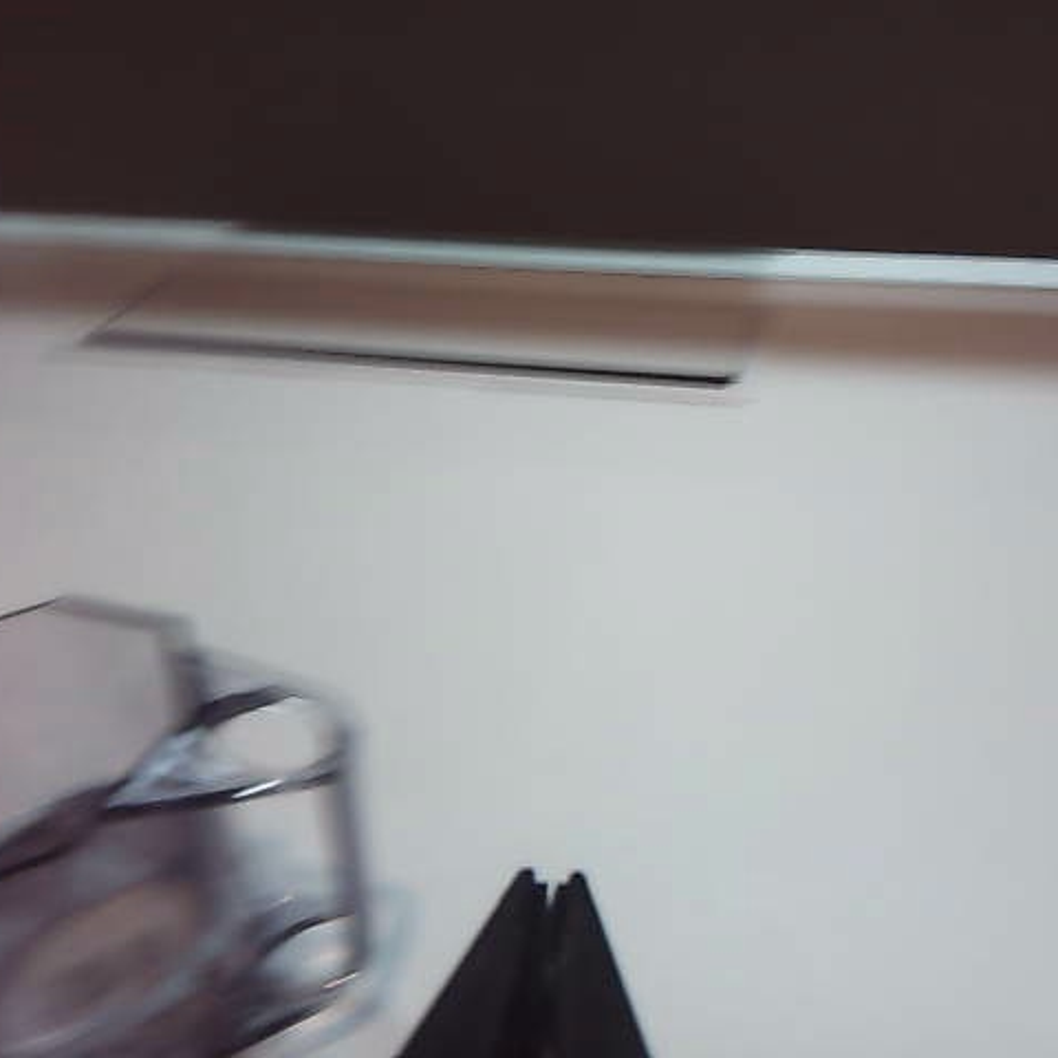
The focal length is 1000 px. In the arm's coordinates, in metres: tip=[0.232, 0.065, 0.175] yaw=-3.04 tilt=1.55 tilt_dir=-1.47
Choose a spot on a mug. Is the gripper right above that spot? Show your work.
Mug: pixel (142, 884)
Spot straight below the gripper: below the image
Error right in the image ≈ -0.129 m
Error up in the image ≈ 0.109 m
Image right, in the arm's axes = (cos(yaw), sin(yaw)) = (cos(-3.04), sin(-3.04)) = (-0.995, -0.101)
Image up, in the arm's axes = (-sin(yaw), cos(yaw)) = (0.101, -0.995)
Move = error right · image right + error up · image up = -0.129 · (-0.995, -0.101) + 0.109 · (0.101, -0.995) = (0.139, -0.095) m
Target = tip + move = (0.232, 0.065) + (0.139, -0.095) = (0.371, -0.030) m
Distance to move = √(0.139² + (-0.095)²) = 0.168 m
Lined up (within 0.02 m)? 0.168 ≥ 0.02, so no
